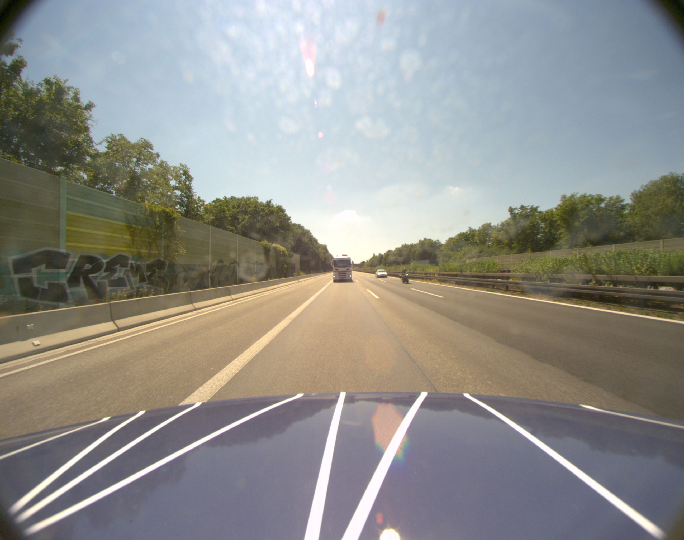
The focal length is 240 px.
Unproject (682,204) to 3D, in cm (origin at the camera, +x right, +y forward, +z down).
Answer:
(3672, 2601, -742)

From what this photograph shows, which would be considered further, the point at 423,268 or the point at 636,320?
the point at 423,268

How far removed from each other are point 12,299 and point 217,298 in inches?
257

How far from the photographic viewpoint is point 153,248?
10885 millimetres

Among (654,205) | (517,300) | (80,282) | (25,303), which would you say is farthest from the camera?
(654,205)

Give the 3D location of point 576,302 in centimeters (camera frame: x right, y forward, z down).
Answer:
(973, 1002, 122)

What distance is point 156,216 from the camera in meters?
11.0

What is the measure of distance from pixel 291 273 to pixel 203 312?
25.0m

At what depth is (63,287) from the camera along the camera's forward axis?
24.5ft

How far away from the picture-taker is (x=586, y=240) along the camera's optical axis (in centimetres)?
3414

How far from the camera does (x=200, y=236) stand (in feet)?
47.4

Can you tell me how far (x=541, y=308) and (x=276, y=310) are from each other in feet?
35.2

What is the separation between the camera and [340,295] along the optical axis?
51.6 ft

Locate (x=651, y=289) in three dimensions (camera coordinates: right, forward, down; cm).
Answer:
(1085, 845, 60)

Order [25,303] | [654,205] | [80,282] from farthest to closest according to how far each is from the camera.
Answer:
[654,205] > [80,282] > [25,303]

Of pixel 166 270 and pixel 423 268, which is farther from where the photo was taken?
pixel 423 268

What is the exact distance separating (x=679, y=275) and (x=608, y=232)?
35.7 m

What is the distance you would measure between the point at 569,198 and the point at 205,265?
48563 millimetres

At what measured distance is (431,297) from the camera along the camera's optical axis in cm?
1365

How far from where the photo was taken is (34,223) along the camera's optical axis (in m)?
6.79

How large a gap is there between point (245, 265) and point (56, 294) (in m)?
13.8

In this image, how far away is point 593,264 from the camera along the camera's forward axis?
9.61 meters

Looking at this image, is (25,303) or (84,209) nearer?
(25,303)
